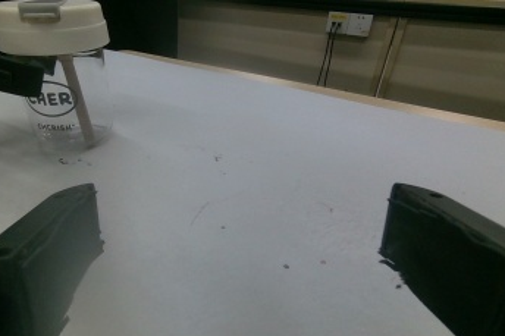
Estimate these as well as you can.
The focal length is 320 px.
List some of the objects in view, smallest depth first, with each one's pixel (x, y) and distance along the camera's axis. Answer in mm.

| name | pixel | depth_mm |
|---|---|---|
| clear cup | [71, 112] | 259 |
| white power outlet | [358, 25] | 1276 |
| white power outlet | [335, 18] | 1297 |

